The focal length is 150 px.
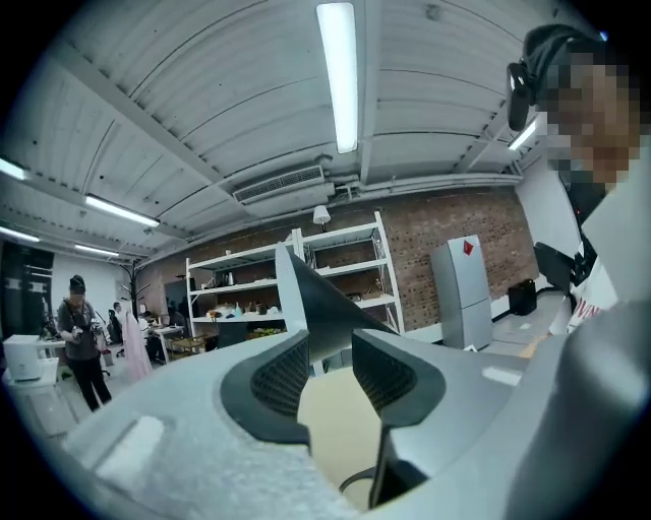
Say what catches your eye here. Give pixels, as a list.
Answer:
- table [331, 432]
- cone [315, 300]

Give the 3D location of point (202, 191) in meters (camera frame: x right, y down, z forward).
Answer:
(-1.676, -0.888, 1.652)

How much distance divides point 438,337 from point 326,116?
10.749ft

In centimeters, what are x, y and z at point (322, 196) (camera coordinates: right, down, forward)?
(-5.8, -89.7, 218.4)

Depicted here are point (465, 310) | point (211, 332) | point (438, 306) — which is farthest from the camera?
point (211, 332)

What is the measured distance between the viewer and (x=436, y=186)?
205.3 cm

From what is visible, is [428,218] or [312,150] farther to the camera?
[428,218]

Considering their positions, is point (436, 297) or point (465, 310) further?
point (436, 297)

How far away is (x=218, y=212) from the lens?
255.7cm

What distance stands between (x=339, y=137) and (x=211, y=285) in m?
3.038

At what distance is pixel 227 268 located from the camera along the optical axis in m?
2.588

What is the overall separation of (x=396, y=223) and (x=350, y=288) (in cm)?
125.2

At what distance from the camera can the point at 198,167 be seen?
51.40 inches

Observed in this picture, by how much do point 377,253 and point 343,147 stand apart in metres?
1.438

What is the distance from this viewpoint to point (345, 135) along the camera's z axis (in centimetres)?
112.6

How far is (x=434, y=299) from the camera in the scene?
2.028 meters

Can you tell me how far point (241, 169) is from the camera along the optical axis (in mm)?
1720

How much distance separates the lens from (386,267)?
2224 mm
